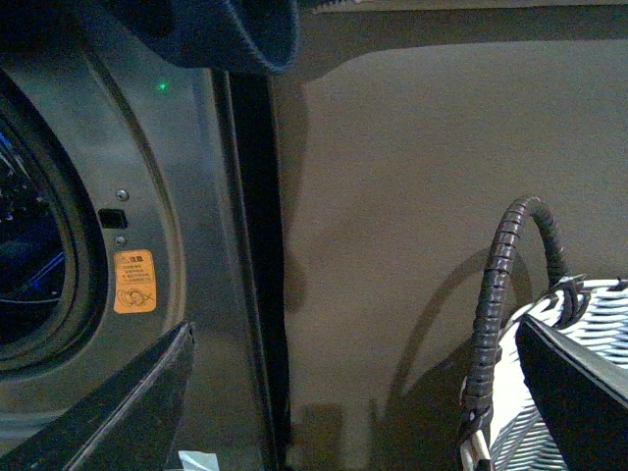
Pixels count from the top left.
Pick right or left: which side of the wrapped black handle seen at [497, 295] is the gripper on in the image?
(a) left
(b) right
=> (a) left
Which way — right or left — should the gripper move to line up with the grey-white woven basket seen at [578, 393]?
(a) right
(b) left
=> (a) right
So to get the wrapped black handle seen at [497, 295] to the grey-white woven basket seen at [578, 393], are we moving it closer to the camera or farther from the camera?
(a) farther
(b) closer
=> (b) closer
